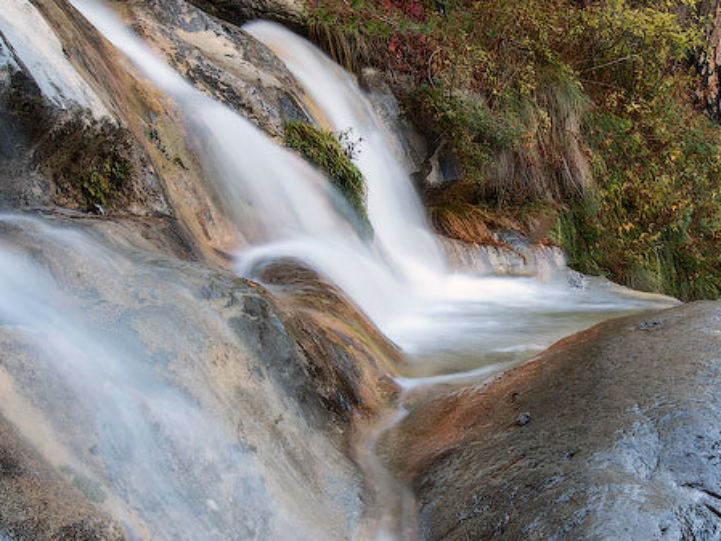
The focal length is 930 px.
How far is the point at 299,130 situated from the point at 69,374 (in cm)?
464

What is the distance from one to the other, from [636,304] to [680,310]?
6.47 feet

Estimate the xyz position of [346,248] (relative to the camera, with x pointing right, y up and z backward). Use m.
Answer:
(-0.07, 0.18, -8.35)

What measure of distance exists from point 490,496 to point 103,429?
6.07 ft

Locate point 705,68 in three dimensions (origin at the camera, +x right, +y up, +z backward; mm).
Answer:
(4828, 2886, -12598)

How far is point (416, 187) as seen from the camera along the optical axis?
1003cm

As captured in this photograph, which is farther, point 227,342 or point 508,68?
point 508,68

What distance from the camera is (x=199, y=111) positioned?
829 cm

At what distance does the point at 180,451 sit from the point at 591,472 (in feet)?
6.49

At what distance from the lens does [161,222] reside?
6.83m

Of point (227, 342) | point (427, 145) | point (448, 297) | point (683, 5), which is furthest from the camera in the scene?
point (683, 5)

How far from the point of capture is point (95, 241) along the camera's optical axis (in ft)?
19.1

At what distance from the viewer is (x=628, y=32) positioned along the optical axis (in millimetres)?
11326

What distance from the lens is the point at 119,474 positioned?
436 cm

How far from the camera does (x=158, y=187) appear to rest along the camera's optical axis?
7048 millimetres

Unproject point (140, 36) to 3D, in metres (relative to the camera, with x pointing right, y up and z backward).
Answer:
(-1.79, 2.02, -9.06)

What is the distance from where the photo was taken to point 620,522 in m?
4.32

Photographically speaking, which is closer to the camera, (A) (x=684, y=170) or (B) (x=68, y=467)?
(B) (x=68, y=467)

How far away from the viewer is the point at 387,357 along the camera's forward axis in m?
6.79

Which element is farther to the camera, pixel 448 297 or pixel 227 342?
pixel 448 297

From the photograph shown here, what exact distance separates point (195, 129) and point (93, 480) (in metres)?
4.29

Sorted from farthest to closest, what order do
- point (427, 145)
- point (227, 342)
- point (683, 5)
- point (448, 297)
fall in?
point (683, 5), point (427, 145), point (448, 297), point (227, 342)

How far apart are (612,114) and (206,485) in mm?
8151
